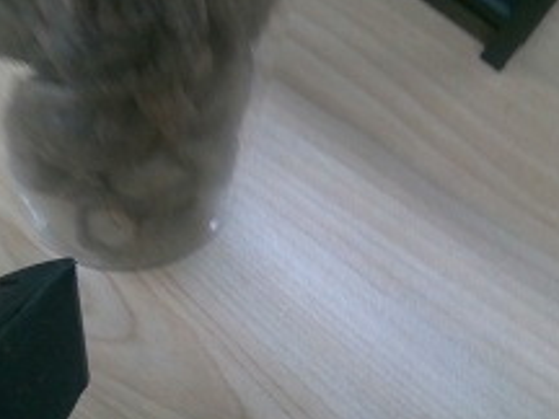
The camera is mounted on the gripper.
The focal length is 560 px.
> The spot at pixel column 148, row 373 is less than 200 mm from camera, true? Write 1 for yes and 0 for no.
1
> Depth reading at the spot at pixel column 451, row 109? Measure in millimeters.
186 mm
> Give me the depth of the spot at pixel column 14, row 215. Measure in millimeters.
136 mm
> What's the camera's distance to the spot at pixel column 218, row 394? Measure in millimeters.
127 mm
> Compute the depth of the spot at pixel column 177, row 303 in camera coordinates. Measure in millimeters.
134 mm
